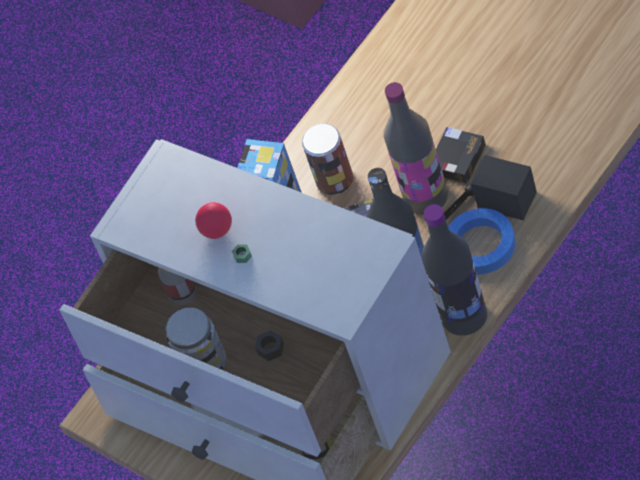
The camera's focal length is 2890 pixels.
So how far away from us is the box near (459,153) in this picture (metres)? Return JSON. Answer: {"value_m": 4.83}
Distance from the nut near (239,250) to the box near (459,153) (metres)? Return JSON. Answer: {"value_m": 0.57}
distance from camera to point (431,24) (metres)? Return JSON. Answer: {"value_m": 5.03}
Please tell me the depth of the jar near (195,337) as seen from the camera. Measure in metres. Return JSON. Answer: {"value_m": 4.41}
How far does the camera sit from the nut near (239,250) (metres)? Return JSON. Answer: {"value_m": 4.42}
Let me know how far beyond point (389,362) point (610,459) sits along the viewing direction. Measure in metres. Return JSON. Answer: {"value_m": 0.81}
